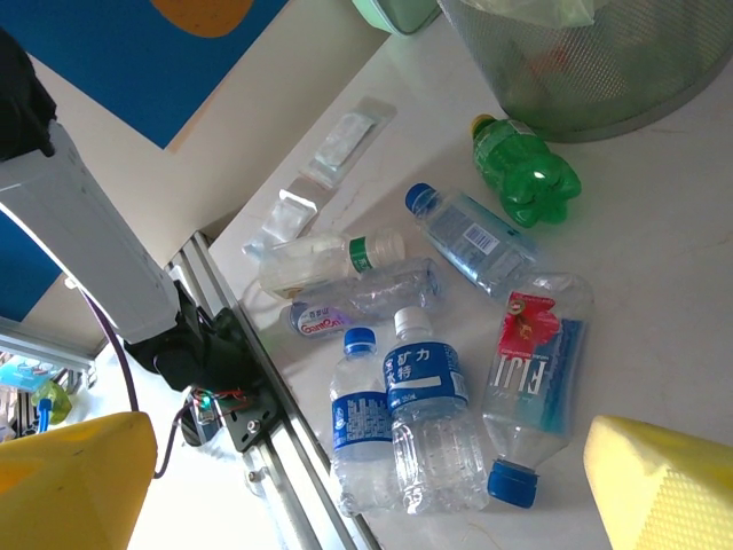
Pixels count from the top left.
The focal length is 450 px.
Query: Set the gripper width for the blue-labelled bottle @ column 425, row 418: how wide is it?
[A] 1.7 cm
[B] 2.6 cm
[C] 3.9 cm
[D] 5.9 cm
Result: [D] 5.9 cm
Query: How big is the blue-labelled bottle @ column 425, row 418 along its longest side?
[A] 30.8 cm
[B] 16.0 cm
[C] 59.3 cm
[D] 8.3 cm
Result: [B] 16.0 cm
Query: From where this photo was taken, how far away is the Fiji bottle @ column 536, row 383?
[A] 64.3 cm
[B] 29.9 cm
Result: [B] 29.9 cm
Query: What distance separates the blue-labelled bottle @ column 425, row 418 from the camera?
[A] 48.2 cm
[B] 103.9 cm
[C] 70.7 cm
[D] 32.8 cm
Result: [D] 32.8 cm
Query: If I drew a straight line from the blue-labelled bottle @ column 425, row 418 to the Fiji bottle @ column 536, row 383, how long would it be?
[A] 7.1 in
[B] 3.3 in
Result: [B] 3.3 in
